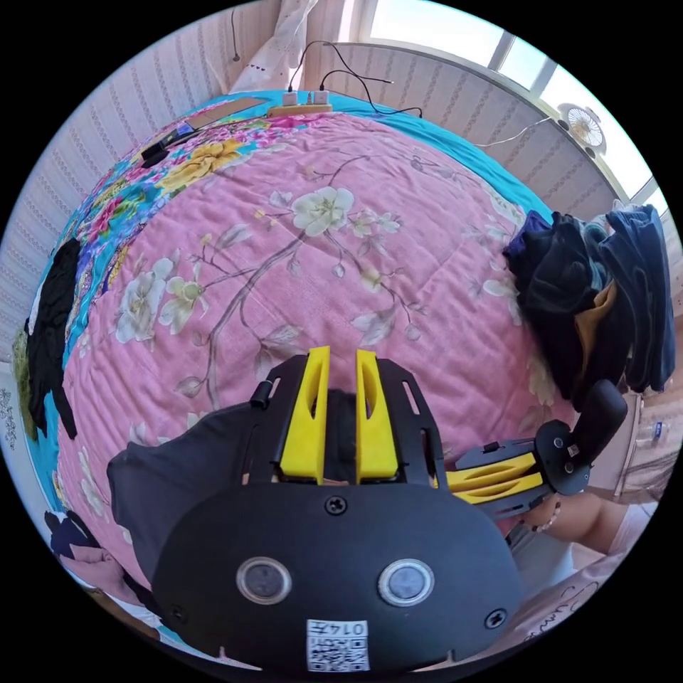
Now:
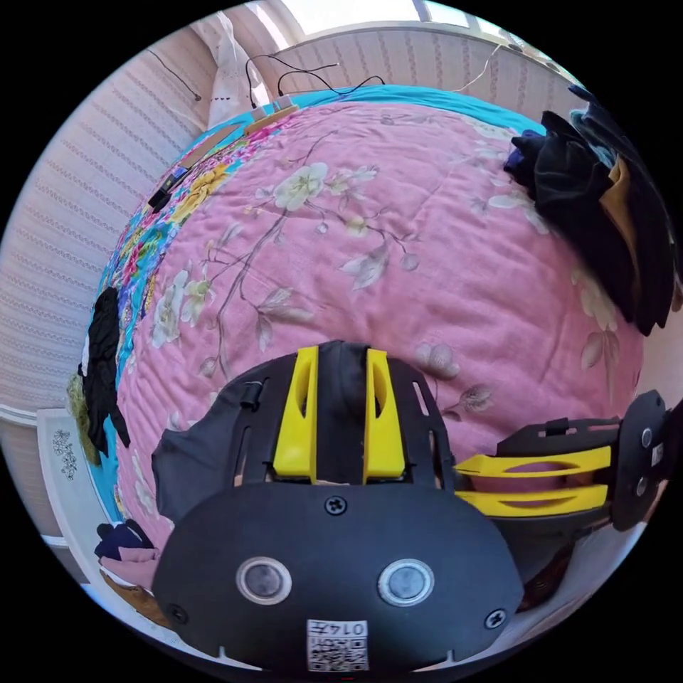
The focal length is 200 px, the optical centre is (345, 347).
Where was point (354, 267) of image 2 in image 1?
[364, 324]
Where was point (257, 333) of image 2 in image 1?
[255, 364]
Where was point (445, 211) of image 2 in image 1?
[448, 288]
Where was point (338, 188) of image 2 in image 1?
[361, 229]
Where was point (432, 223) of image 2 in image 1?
[436, 298]
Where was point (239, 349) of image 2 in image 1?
[232, 378]
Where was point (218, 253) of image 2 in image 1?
[216, 255]
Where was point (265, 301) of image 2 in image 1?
[271, 334]
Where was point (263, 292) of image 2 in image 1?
[269, 324]
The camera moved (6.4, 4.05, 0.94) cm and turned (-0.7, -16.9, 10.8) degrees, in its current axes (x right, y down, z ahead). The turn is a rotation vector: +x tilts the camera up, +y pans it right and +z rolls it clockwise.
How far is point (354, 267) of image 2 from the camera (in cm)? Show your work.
Same point in image 1: (364, 324)
Lens distortion: small
Corrected for the turn = (364, 324) rotated by (0.7, 16.9, -10.8) degrees = (421, 311)
Shift in x = 421 - 354 = 67 px
Pixels from centre = 421 - 345 = 76 px
Depth = (focal length × move right - pixels from centre × move ahead) / shift = (200 × 6.4 - 76 × 0.94) / 67 = (1280 - 71.44) / 67 = 1208.56 / 67 = 18.0 cm
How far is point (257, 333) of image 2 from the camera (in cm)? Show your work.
Same point in image 1: (255, 364)
Lens distortion: small
Corrected for the turn = (255, 364) rotated by (0.7, 16.9, -10.8) degrees = (323, 370)
Shift in x = 323 - 257 = 66 px
Pixels from centre = 323 - 345 = -22 px
Depth = (focal length × move right - pixels from centre × move ahead) / shift = (200 × 6.4 - (-22) × 0.94) / 66 = (1280 - (-20.68)) / 66 = 1300.68 / 66 = 19.7 cm
